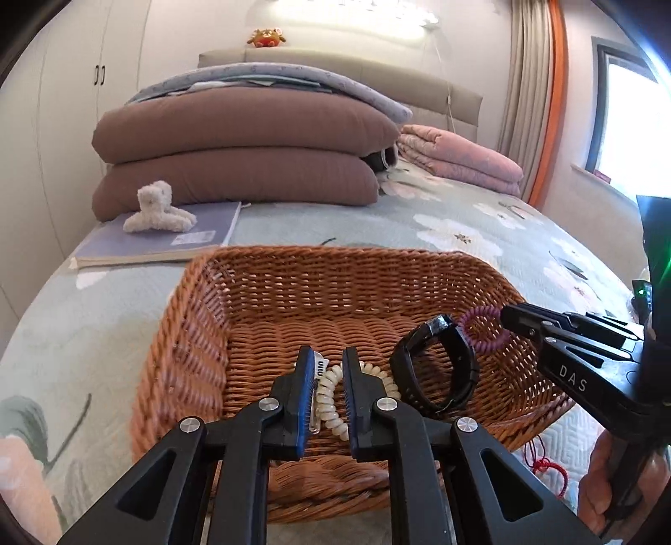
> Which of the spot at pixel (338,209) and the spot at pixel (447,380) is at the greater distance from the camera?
spot at pixel (338,209)
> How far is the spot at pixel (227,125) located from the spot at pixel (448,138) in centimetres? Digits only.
99.1
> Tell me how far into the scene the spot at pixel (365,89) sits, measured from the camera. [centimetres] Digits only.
44.0
